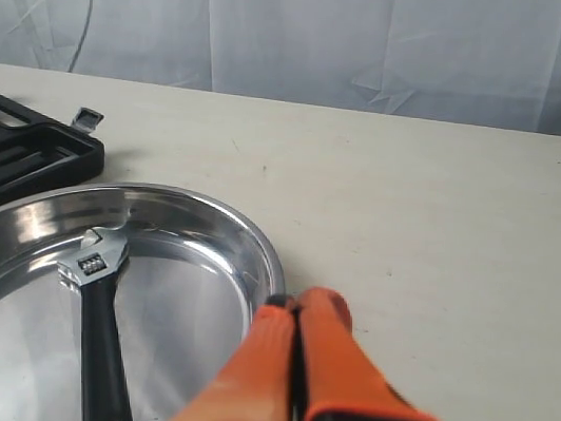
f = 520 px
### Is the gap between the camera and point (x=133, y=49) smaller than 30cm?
no

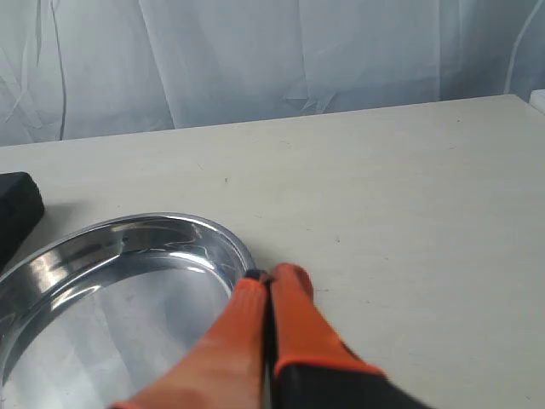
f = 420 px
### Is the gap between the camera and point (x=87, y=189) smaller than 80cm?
yes

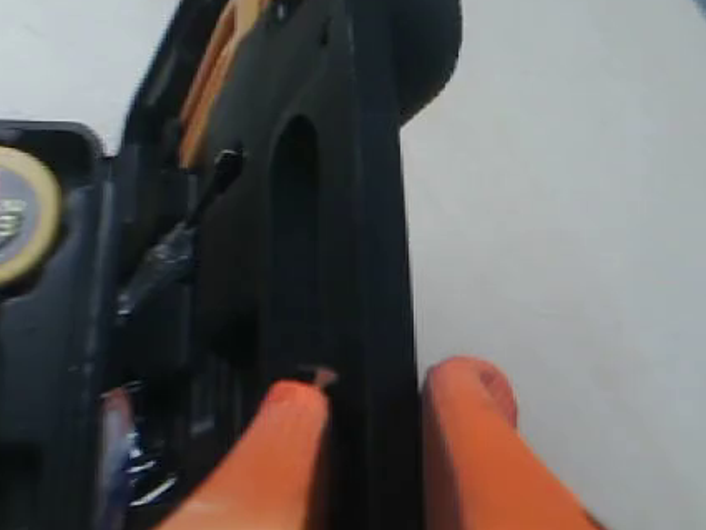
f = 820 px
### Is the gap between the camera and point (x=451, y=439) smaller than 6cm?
no

